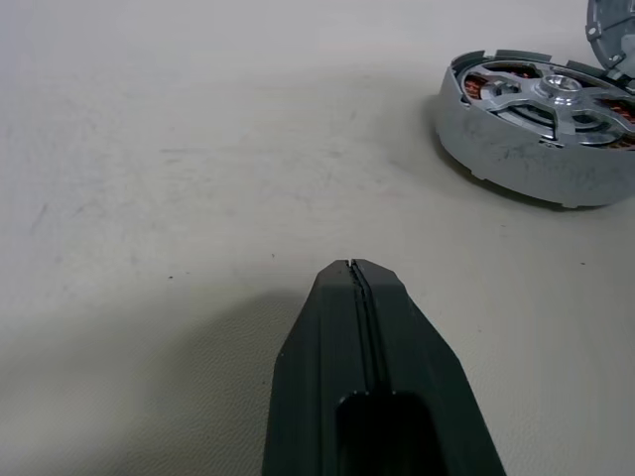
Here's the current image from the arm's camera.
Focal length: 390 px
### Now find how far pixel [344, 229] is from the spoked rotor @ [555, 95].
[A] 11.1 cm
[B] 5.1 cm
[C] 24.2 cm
A

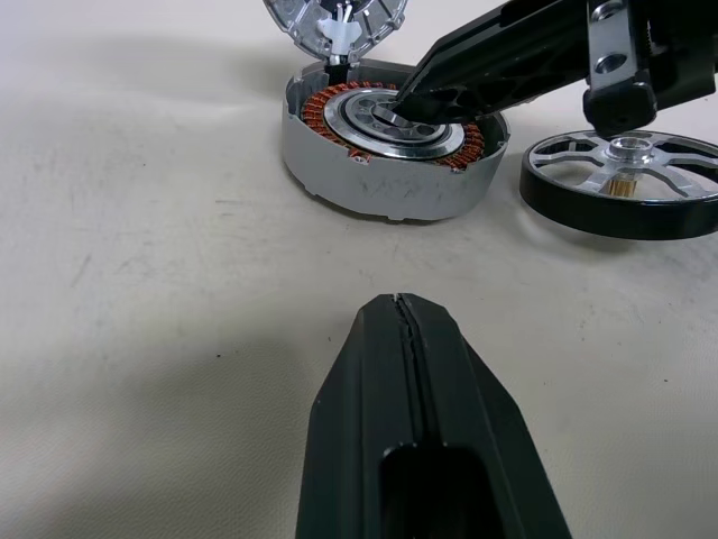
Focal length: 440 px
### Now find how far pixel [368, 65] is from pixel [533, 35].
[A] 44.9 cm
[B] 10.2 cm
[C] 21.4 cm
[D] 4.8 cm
B

